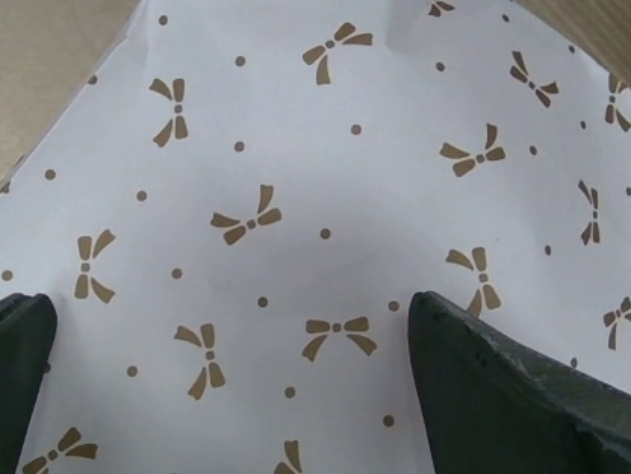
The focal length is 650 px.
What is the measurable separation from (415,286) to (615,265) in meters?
0.060

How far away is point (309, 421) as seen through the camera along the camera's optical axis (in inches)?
5.84

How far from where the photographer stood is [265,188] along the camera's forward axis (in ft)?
0.499

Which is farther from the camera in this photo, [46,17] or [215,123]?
[46,17]

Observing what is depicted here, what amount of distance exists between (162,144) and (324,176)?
0.129ft

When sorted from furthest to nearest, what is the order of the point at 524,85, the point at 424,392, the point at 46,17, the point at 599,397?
the point at 46,17, the point at 524,85, the point at 424,392, the point at 599,397

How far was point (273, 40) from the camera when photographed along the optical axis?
0.515 feet

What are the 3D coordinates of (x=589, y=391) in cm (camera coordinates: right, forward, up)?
(3.7, 9.4, -2.1)

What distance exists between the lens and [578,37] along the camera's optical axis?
11.28 inches

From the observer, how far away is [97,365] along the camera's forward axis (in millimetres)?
145

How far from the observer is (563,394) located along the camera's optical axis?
91 millimetres

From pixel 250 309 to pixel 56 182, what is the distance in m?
0.056

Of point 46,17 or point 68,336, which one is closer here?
point 68,336

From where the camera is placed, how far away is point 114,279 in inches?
5.80

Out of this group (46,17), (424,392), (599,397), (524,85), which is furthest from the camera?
(46,17)

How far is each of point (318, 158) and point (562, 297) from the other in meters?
0.069

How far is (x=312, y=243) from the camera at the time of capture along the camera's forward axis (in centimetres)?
15.2

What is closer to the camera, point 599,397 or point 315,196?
point 599,397

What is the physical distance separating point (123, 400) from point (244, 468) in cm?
3.1

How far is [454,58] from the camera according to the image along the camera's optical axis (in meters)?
0.167

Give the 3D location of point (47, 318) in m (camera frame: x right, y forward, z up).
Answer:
(-0.060, 0.141, -0.018)

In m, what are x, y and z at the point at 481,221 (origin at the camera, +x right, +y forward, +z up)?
(0.039, 0.159, 0.004)

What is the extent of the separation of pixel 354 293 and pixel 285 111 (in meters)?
0.046
